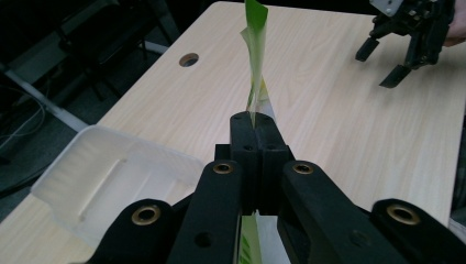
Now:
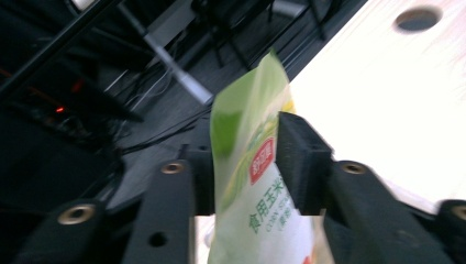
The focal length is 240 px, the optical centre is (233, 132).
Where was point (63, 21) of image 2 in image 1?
out of view
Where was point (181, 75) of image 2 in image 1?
[57, 111]
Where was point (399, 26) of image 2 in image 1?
[180, 64]
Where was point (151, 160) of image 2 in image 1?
hidden
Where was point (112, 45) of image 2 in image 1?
out of view
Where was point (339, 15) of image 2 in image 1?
hidden
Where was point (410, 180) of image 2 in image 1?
[172, 144]
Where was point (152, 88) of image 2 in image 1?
[21, 128]
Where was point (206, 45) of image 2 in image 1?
[84, 81]
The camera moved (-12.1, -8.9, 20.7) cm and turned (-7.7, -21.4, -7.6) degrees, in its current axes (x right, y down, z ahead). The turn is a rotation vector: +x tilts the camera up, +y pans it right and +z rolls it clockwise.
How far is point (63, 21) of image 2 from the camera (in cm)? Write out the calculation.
In image 1: out of view, so can't triangulate
Depth by eye: about 125.7 cm
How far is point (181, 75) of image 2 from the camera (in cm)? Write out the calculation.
In image 1: (57, 111)
Lens distortion: small
Corrected for the turn = (57, 111) rotated by (7.7, 21.4, 7.6) degrees = (172, 69)
Disparity in x = 172 - 181 = -9 px, too small to triangulate
Depth by eye: about 152.4 cm
